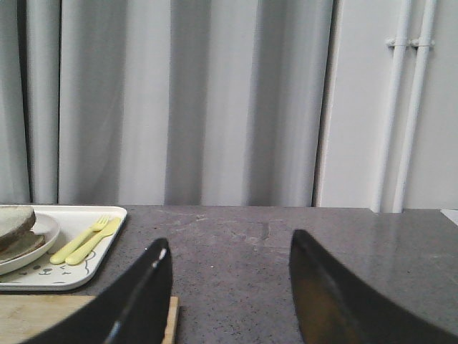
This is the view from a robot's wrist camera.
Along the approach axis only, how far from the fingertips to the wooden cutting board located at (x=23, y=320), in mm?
193 millimetres
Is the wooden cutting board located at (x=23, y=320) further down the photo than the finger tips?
yes
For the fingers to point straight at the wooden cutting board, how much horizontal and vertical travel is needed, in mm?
left 219 millimetres and down 215 millimetres
